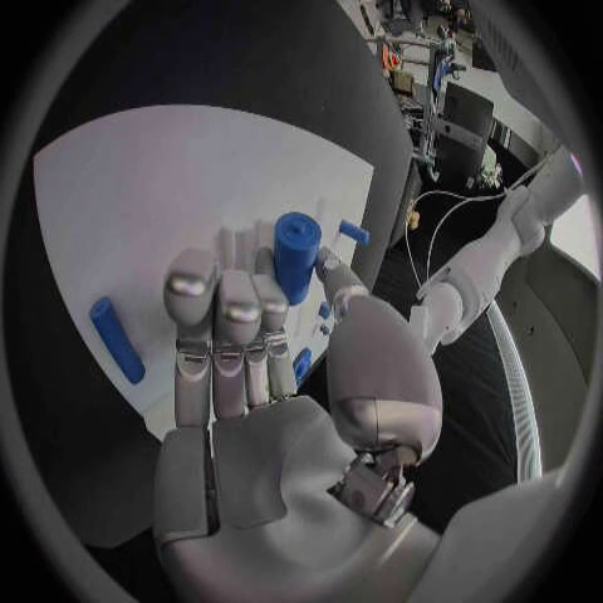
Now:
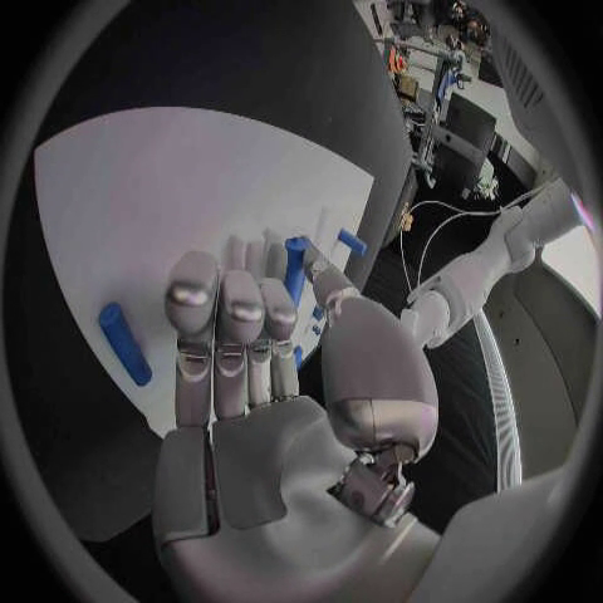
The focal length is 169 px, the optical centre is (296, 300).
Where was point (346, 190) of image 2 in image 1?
[345, 180]
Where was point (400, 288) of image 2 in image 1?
[410, 287]
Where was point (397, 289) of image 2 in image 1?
[408, 289]
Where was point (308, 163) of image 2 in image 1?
[302, 152]
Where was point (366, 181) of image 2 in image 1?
[366, 171]
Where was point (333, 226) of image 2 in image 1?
[333, 218]
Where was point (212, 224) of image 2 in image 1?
[205, 214]
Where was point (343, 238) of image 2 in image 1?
[345, 229]
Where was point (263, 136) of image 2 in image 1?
[252, 125]
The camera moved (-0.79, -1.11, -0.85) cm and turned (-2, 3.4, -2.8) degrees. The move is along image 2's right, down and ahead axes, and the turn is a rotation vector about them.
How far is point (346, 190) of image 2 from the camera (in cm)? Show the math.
Match in image 1: (345, 180)
Lens distortion: too large to triangulate
Estimated depth ≈ 20.3 cm
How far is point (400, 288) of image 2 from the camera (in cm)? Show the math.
Match in image 1: (410, 287)
Lens distortion: too large to triangulate
Estimated depth ≈ 192.5 cm
